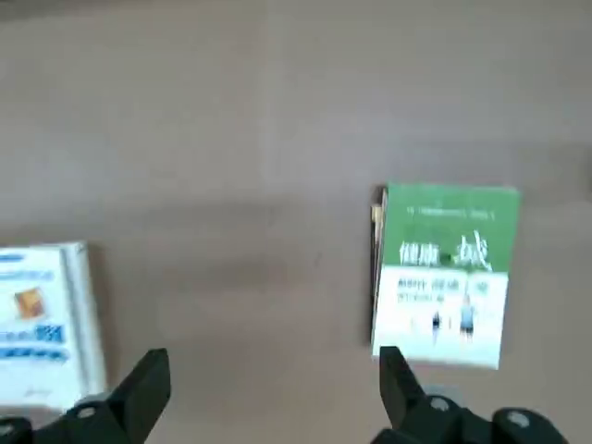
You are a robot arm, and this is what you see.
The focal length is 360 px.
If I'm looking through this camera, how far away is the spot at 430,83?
48.8 centimetres
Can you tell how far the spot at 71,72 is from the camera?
50.2 centimetres
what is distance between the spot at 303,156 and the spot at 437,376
38.5 centimetres
